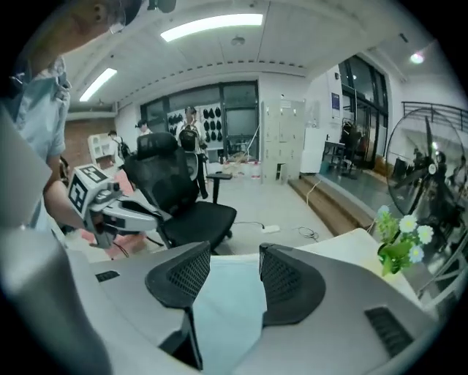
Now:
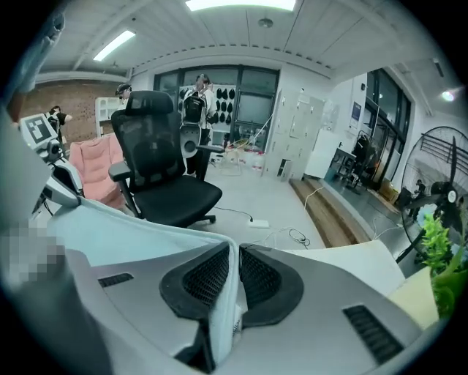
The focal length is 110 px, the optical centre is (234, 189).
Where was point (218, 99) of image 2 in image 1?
[206, 120]
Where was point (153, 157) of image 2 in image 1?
[171, 193]
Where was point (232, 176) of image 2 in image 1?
[235, 190]
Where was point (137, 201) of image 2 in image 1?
[168, 234]
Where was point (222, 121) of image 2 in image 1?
[214, 139]
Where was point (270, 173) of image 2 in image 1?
[269, 179]
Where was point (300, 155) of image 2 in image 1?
[293, 156]
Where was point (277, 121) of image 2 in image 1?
[265, 130]
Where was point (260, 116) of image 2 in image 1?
[248, 128]
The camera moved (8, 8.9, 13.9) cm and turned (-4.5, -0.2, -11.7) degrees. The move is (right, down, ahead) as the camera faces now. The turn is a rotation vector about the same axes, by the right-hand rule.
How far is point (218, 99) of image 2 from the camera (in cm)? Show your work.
Same point in image 1: (206, 120)
Lens distortion: too large to triangulate
Depth ~ 234.5 cm
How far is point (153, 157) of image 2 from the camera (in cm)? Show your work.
Same point in image 1: (171, 193)
Lens distortion: too large to triangulate
Depth ~ 67.9 cm
